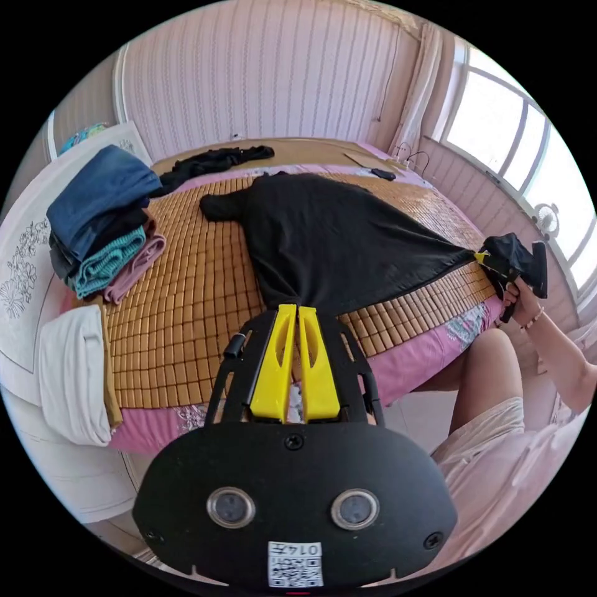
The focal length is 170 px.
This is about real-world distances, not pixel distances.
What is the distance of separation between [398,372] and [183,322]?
0.503 m

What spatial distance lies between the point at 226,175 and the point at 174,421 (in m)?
1.052

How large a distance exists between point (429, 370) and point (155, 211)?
1.190 meters

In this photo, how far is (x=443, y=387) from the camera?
44.9 centimetres

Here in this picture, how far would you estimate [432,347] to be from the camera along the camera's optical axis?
1.225 ft

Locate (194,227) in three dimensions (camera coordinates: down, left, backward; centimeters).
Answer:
(-26.8, 36.6, -50.6)

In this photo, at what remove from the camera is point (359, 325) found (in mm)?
378

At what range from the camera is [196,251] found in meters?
0.452

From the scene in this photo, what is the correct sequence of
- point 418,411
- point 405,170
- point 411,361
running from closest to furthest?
point 411,361 < point 418,411 < point 405,170

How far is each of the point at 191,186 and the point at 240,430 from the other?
41.56 inches

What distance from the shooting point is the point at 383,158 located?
46.19 inches

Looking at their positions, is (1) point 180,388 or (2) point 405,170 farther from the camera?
(2) point 405,170

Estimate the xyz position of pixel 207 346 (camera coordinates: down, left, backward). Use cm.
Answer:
(8.7, 19.5, -33.0)

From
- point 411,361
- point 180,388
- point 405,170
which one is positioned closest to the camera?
point 180,388

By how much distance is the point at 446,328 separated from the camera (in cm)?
40.0

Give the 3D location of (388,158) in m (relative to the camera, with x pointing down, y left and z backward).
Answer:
(-1.339, -0.810, -1.143)

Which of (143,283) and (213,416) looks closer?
(213,416)

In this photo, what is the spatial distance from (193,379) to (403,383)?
1.499 feet

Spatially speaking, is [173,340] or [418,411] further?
[418,411]

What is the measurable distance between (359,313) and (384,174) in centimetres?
111.1

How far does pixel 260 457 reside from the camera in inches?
1.62

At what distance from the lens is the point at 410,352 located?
362 millimetres

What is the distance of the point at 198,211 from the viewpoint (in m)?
0.557
